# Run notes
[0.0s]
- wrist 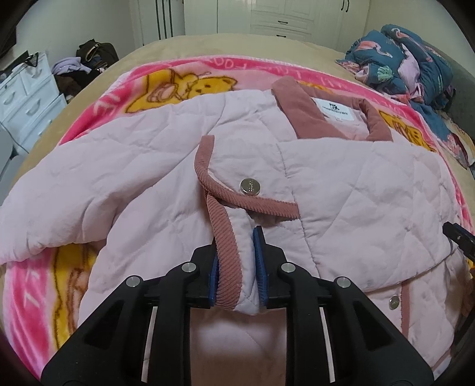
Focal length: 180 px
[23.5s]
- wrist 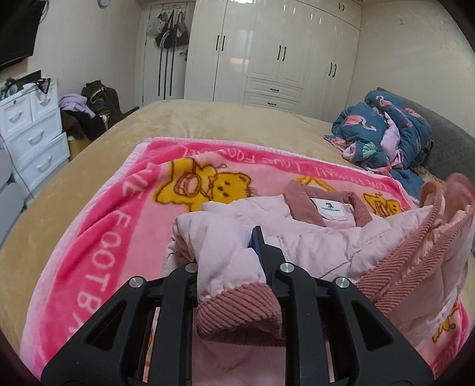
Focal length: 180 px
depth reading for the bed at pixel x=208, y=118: 91.3cm
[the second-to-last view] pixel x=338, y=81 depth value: 42.4cm
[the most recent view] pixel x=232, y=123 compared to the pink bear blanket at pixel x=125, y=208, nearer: The pink bear blanket at pixel x=125, y=208
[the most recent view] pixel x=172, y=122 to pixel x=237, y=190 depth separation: 37.7cm
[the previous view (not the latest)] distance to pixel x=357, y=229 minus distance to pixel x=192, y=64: -24.5cm
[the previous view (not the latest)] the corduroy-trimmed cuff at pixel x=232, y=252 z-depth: 9.4cm
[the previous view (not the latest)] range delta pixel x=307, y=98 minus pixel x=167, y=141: 5.7cm
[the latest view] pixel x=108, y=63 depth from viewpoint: 145.3cm
